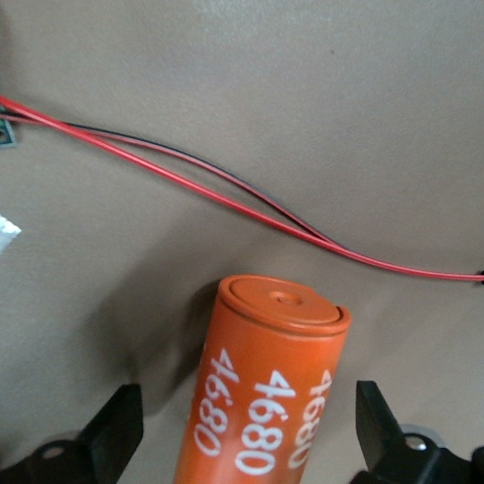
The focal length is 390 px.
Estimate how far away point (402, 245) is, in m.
0.163
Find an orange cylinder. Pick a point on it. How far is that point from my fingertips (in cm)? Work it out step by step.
Where the fingertips would meet: pixel (250, 394), depth ≈ 16.4 cm
Orange cylinder: pixel (266, 394), depth ≈ 11.5 cm
Ahead = object depth − fingertip depth = 11.5 − 16.4 = -4.9 cm
Right of the fingertips ≈ 0.8 cm
Down from the fingertips ≈ -1.8 cm
Distance = √(ahead² + right² + down²) = √((-4.9)² + 0.8² + (-1.8)²) = 5.3 cm
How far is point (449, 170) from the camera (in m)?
0.161
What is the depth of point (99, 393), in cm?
14.5
